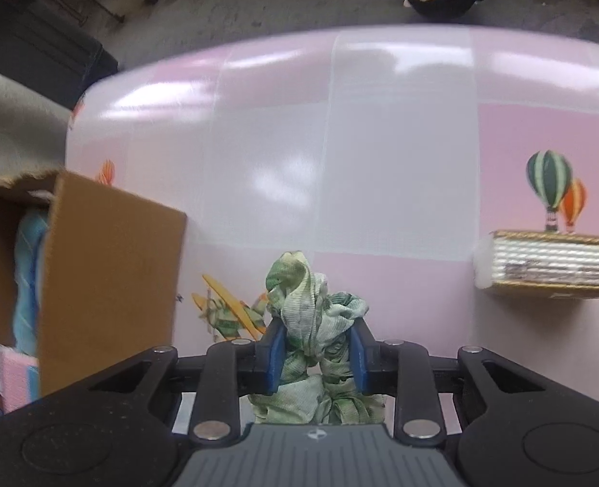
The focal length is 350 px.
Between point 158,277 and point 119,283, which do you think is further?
point 158,277

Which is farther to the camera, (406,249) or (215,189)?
(215,189)

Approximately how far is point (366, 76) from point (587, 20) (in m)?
0.826

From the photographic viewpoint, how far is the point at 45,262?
0.524 feet

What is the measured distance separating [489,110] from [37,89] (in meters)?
0.989

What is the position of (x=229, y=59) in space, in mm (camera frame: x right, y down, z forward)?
(-63, -161, 283)

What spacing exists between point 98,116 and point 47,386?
303 millimetres

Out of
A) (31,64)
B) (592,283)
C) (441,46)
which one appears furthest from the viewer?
(31,64)

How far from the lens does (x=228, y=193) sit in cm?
26.0

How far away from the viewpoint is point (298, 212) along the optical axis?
0.238 meters

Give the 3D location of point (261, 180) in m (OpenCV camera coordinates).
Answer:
(-0.027, -0.045, 0.252)

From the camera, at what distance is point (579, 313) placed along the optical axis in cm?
16.4

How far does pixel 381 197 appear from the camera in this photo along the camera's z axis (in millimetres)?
218

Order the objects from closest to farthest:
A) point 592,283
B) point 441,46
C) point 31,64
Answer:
point 592,283
point 441,46
point 31,64

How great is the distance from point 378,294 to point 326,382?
0.316ft

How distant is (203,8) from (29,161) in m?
0.685

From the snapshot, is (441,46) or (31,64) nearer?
(441,46)

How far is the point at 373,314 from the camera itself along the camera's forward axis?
21.1cm

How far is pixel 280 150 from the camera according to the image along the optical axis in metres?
0.249

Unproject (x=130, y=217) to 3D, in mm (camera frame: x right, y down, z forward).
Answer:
(-109, -16, 212)

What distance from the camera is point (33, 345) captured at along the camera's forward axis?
0.289 meters

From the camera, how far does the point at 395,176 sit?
217mm

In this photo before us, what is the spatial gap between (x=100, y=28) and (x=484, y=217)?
1.576 meters
